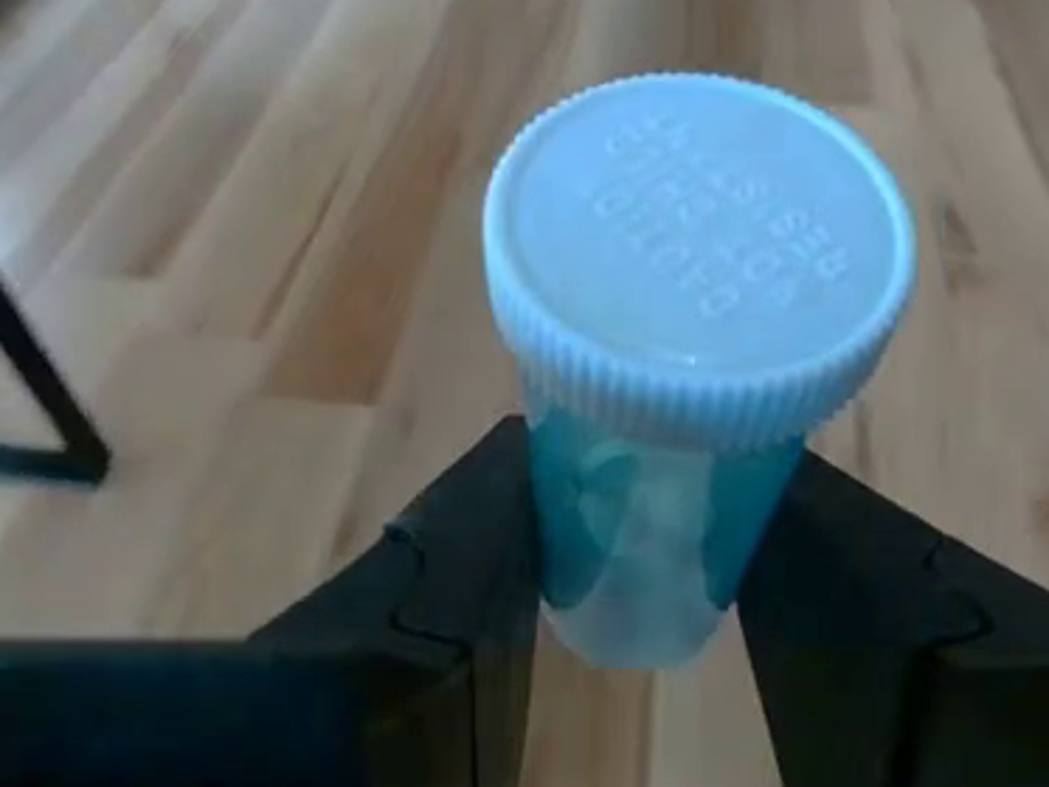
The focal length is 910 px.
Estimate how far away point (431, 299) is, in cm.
30.4
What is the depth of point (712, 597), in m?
0.091
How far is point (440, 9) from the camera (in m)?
0.443
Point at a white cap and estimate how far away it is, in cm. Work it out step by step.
Pixel: (701, 229)
Edges: (484, 225), (906, 295)
Size in the image = √((906 - 484)² + (295 - 225)²) = 428 px
Actual size ≈ 2.8 cm
Depth = focal length · actual size / size in the image = 910 · 2.8 / 428 = 6.0 cm
